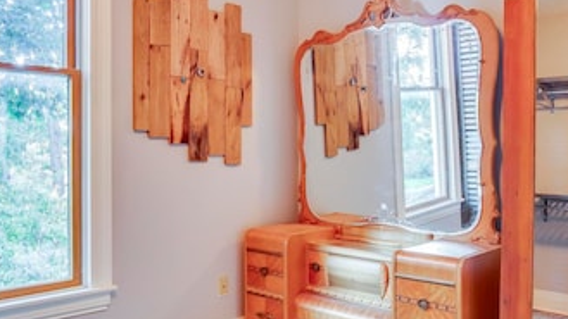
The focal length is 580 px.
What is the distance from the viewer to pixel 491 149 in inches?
110

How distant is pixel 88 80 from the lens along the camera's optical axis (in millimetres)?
2517

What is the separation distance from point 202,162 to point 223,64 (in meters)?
0.56

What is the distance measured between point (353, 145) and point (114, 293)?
4.98 ft

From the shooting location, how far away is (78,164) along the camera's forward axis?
2.53m

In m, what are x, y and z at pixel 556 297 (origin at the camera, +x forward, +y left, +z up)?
(2.29, -0.98, -0.50)

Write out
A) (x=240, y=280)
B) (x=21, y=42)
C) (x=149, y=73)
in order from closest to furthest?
1. (x=21, y=42)
2. (x=149, y=73)
3. (x=240, y=280)

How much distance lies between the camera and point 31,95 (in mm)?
2387

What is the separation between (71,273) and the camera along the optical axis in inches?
99.7

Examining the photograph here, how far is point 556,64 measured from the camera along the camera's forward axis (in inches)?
88.8

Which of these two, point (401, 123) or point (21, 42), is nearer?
point (21, 42)

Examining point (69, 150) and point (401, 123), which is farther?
point (401, 123)

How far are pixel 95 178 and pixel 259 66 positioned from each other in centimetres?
127

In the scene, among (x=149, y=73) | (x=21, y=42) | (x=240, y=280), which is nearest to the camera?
(x=21, y=42)

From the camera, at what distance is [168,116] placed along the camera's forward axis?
2.87 metres

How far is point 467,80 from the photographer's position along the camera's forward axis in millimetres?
2854

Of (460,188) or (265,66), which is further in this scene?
(265,66)

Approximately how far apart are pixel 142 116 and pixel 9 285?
38.3 inches

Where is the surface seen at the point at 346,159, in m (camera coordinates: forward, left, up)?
(3.33, -0.34, 0.00)

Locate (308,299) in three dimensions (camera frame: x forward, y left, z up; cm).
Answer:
(306, -11, -72)

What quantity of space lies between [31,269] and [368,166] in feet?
5.93

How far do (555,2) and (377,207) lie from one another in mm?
1365

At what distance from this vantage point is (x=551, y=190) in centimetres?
228
